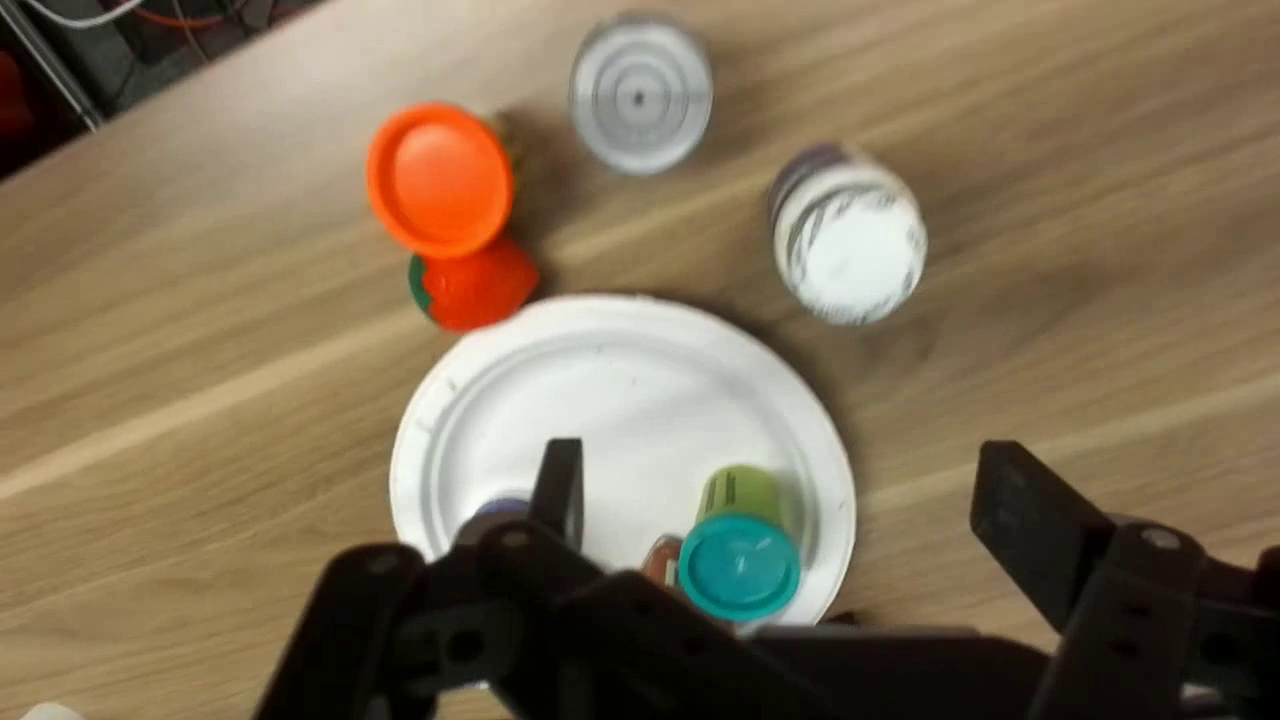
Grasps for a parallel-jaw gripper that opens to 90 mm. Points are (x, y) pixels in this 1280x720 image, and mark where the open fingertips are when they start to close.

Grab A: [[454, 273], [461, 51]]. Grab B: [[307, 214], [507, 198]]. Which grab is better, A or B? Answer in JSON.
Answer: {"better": "A", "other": "finger_hits_object"}

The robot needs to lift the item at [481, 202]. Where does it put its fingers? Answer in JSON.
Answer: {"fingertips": [[439, 73], [460, 259]]}

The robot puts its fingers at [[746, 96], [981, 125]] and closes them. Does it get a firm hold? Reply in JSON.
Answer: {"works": false, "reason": "misses"}

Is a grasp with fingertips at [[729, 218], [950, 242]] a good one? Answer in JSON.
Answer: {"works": true}

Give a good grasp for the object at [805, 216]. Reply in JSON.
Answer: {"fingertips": [[755, 281], [931, 174]]}

